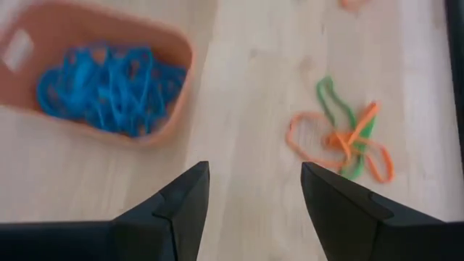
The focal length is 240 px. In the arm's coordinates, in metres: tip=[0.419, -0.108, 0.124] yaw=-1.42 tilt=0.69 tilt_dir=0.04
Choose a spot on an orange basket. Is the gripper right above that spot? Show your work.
Orange basket: pixel (56, 25)
Going straight down, the gripper lands at: (231, 191)
Gap right in the image ≈ -0.169 m
Gap up in the image ≈ 0.145 m
Image right, in the arm's axes = (cos(yaw), sin(yaw)) = (cos(-1.42), sin(-1.42)) = (0.150, -0.989)
Image up, in the arm's axes = (-sin(yaw), cos(yaw)) = (0.989, 0.150)
Move = gap right × image right + gap up × image up = -0.169 × (0.150, -0.989) + 0.145 × (0.989, 0.150) = (0.118, 0.189) m
Goal = tip + move = (0.419, -0.108) + (0.118, 0.189) = (0.537, 0.081) m
Distance to move = √(0.118² + 0.189²) = 0.223 m
Lined up (within 0.02 m)? 0.223 ≥ 0.02, so no
